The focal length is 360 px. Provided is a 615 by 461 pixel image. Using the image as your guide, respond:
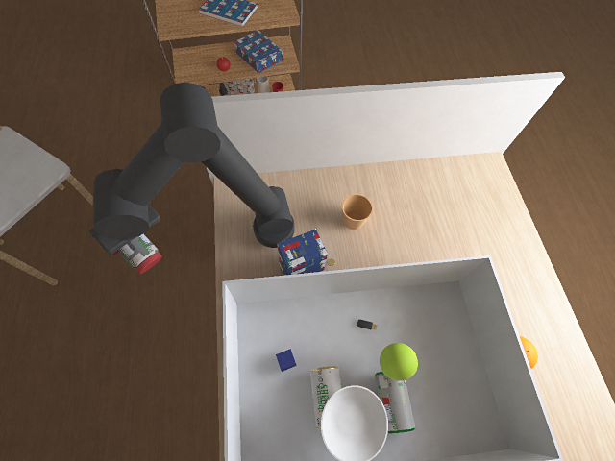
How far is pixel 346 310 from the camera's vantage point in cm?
92.5

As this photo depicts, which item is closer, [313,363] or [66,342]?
[313,363]

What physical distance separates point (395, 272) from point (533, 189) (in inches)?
64.14

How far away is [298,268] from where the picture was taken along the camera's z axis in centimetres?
83.7

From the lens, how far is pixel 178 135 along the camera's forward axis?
0.552 metres

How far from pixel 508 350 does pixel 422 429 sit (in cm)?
26.0

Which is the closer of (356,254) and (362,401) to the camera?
(362,401)

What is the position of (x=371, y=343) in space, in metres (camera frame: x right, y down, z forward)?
(0.157, 0.277, 0.892)

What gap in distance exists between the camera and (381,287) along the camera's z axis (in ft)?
3.095

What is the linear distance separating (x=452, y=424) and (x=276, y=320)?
0.466 meters

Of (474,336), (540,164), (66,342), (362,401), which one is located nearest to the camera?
(362,401)

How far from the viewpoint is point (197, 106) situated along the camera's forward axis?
56.6 cm

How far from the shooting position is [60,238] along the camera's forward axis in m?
1.813

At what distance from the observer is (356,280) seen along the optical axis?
865 millimetres

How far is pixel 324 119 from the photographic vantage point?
3.058 ft

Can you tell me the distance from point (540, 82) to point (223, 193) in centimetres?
88.7

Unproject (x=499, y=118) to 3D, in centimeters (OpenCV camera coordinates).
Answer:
(53.8, -31.4, 102.0)
